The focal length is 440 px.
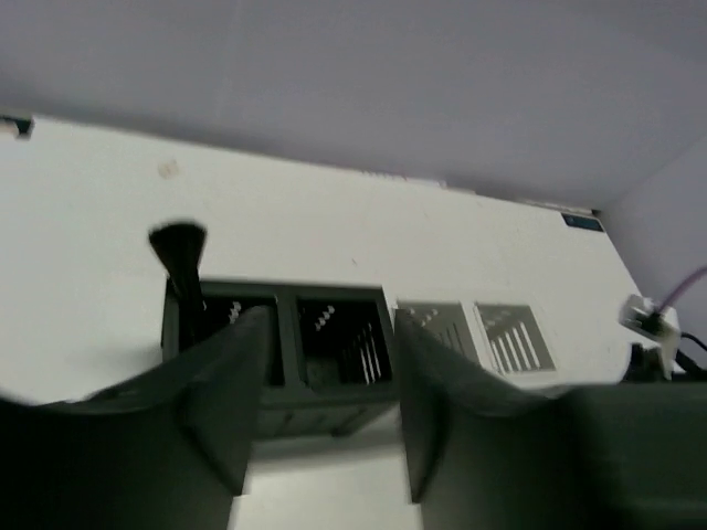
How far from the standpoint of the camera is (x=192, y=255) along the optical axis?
0.306m

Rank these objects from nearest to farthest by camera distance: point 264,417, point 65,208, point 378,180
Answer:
point 264,417 → point 65,208 → point 378,180

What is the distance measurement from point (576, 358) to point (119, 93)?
723mm

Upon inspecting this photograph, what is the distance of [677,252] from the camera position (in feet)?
2.617

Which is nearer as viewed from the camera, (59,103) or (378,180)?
(59,103)

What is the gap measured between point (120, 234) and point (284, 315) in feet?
0.809

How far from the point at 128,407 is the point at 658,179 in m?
1.025

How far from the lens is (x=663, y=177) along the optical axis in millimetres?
830

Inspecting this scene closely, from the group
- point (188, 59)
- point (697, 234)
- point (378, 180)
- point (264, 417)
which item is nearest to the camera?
point (264, 417)

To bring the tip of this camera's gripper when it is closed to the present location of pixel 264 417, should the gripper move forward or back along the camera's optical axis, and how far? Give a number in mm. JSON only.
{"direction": "forward", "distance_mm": 178}

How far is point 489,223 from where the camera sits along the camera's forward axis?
29.26 inches

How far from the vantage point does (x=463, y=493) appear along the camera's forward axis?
0.209ft

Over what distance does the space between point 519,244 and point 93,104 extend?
0.667 metres

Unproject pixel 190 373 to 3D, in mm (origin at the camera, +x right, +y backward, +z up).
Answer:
(-31, -87, -21)

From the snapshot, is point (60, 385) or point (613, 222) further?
point (613, 222)

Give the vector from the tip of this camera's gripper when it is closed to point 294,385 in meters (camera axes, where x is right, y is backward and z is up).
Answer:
(-0.032, -0.174, -0.070)

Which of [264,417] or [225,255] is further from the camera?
[225,255]

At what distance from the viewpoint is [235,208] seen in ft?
1.821

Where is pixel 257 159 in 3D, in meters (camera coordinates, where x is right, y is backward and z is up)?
(-0.124, -0.618, 0.156)

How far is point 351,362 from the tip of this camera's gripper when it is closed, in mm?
293

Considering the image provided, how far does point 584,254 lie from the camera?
2.641ft

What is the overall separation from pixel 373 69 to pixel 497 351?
38.5 centimetres

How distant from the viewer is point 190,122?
1.892 feet

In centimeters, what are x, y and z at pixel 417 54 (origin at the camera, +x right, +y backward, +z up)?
(9.1, -54.8, 27.3)

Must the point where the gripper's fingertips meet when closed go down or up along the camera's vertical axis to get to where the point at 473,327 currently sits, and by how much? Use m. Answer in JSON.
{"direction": "down", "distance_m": 0.040}

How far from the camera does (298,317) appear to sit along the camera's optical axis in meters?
0.356

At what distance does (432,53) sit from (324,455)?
19.47 inches
